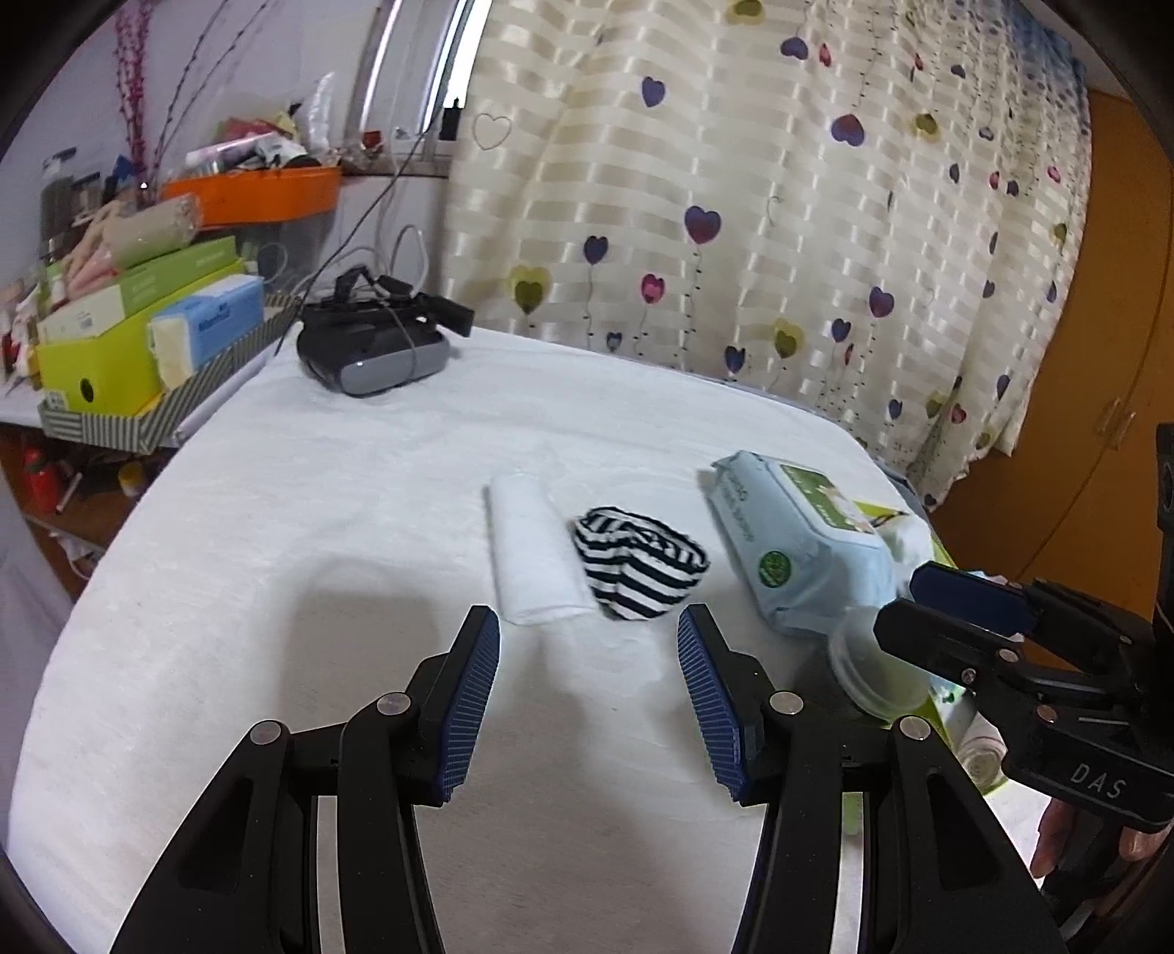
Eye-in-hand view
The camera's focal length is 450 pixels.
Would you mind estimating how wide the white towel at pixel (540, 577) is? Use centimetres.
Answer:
4.5 centimetres, roughly.
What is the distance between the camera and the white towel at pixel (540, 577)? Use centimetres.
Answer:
That's 23.4 centimetres.
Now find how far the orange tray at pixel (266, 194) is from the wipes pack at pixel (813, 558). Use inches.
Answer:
It's about 28.6 inches.
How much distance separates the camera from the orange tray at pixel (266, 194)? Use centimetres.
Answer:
Maybe 38.3 centimetres.
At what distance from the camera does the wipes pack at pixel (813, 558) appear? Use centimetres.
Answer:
I'd estimate 24.4 centimetres.
